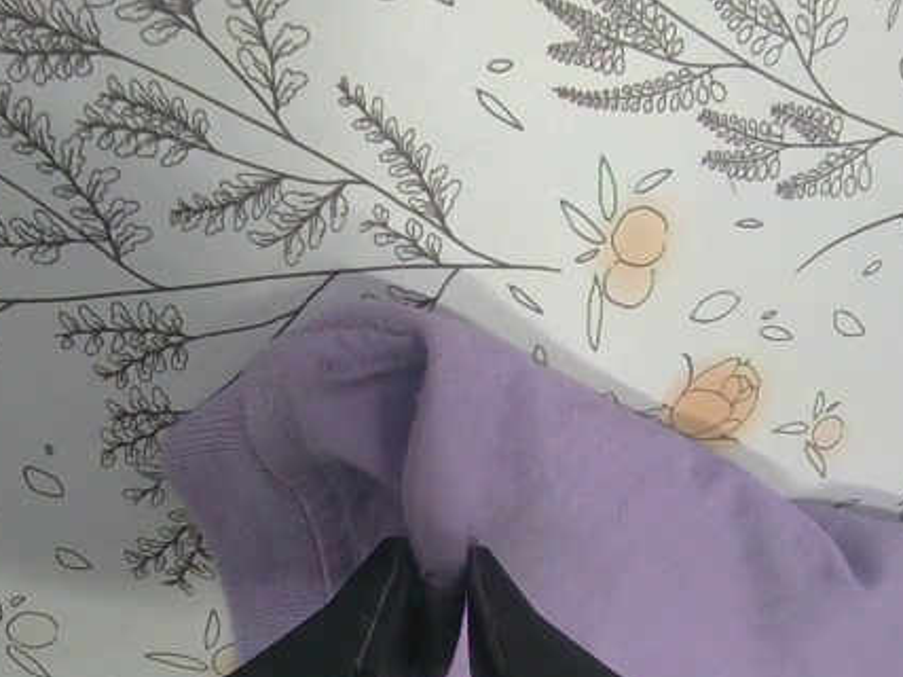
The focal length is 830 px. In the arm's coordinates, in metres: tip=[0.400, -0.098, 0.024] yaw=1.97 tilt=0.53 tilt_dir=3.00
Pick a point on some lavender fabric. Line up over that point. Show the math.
Lavender fabric: at (385, 422)
Where the gripper would land: (434, 563)
Error right in the picture ≈ -0.007 m
Error up in the picture ≈ 0.026 m
Picture right, in the arm's axes = (cos(yaw), sin(yaw)) = (cos(1.97), sin(1.97)) = (-0.389, 0.921)
Picture up, in the arm's axes = (-sin(yaw), cos(yaw)) = (-0.921, -0.389)
Move = error right · picture right + error up · picture up = -0.007 · (-0.389, 0.921) + 0.026 · (-0.921, -0.389) = (-0.021, -0.017) m
Goal = tip + move = (0.400, -0.098) + (-0.021, -0.017) = (0.379, -0.115) m
Distance to move = √((-0.021)² + (-0.017)²) = 0.027 m
Already lined up (within 0.02 m)? 0.027 ≥ 0.02, so no
